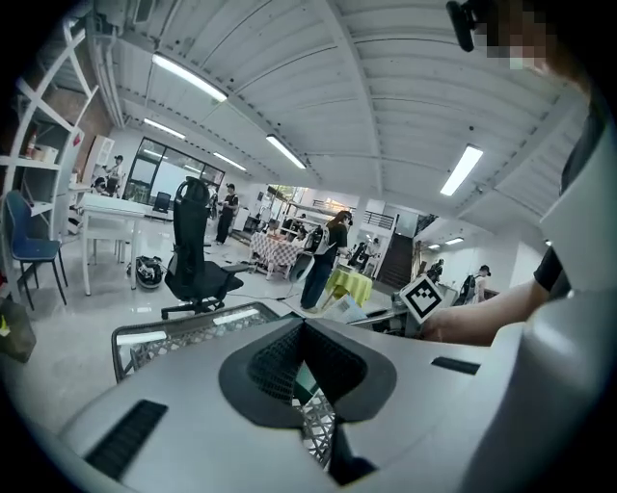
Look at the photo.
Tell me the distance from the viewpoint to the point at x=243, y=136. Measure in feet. Roughly 9.6 feet
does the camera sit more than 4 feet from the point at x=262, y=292 Yep
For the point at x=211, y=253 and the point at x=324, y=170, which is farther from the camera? The point at x=324, y=170
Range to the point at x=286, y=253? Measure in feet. Roughly 9.2 feet
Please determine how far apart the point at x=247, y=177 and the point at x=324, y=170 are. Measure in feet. Roughly 10.2 feet
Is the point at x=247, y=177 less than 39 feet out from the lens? Yep
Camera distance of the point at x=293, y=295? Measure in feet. Roughly 7.9 feet
